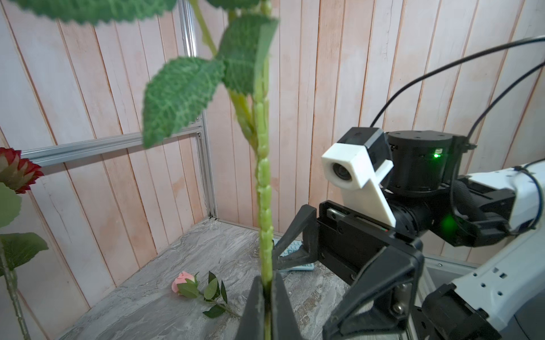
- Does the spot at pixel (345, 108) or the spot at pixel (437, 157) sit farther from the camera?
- The spot at pixel (345, 108).
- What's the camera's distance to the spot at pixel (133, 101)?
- 54.4 centimeters.
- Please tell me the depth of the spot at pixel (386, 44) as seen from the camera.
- 50.1 centimeters.
